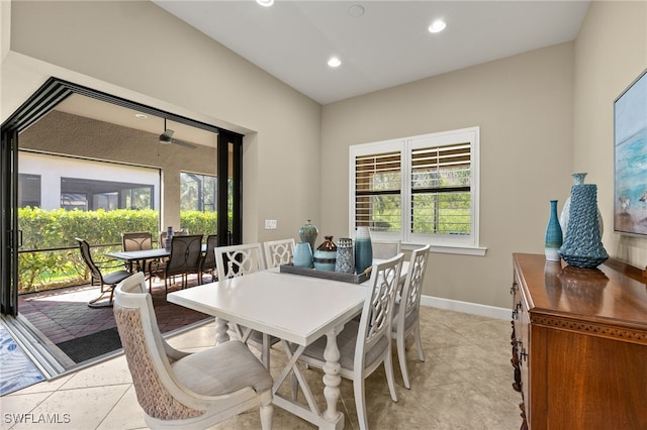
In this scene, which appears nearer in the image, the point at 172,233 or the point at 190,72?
the point at 190,72

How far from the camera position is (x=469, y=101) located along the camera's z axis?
128 inches

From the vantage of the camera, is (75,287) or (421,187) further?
(75,287)

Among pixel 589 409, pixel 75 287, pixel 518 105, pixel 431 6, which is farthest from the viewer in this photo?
pixel 75 287

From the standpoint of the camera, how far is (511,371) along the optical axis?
2.10 m

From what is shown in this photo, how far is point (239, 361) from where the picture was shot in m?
1.34

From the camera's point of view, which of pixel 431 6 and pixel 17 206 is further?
pixel 17 206

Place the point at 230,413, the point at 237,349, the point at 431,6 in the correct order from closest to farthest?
the point at 230,413
the point at 237,349
the point at 431,6

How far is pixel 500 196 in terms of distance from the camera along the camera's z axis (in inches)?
121

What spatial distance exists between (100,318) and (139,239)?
1.82 m

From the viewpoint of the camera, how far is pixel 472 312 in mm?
3242

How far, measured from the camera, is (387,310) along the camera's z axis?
167 cm

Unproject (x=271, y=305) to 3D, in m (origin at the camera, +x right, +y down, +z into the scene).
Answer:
(-0.28, 0.48, 1.43)

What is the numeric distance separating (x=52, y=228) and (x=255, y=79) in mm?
4093

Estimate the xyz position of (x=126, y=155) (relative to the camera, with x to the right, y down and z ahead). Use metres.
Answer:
(-3.78, -1.14, 5.18)

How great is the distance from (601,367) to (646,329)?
0.53ft

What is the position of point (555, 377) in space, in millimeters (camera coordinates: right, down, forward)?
(710, 497, 824)

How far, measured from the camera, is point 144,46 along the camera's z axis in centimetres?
222

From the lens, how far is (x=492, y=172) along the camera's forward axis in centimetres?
312

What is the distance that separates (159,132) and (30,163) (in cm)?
190

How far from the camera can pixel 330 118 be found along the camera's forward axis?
4.31m

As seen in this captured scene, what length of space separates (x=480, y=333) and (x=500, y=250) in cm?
96

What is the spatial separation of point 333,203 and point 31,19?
340 centimetres
